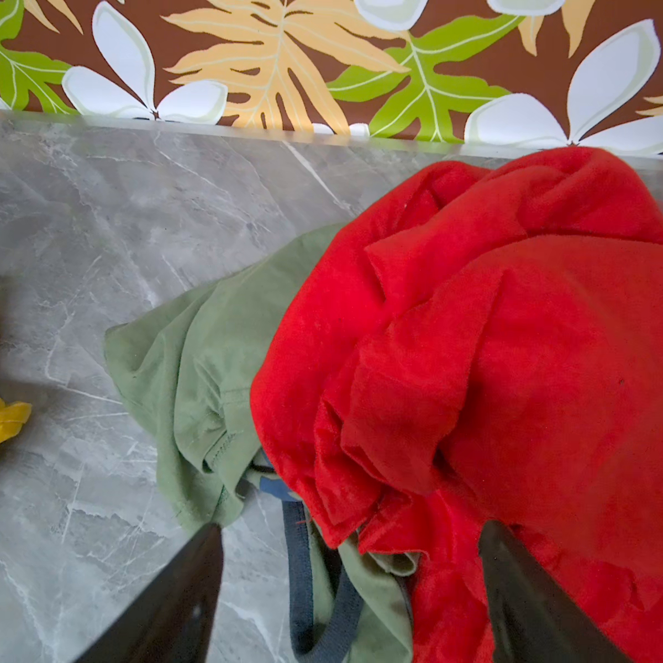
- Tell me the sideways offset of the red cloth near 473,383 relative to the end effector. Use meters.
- 0.048 m to the right.
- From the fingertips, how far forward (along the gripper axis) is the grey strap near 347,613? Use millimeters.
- 60 mm.
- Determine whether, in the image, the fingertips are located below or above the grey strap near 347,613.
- Above.
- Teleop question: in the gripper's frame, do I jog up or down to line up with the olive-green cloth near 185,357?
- Down.
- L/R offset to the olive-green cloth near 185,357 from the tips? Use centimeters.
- 10.1 cm to the left.
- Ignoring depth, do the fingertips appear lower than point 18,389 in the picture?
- Yes.
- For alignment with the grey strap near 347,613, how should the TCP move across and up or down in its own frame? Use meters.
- 0.001 m to the right and 0.143 m down.
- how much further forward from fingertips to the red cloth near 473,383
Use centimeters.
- 5.3 cm.
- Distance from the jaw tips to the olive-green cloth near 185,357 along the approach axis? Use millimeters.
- 143 mm.
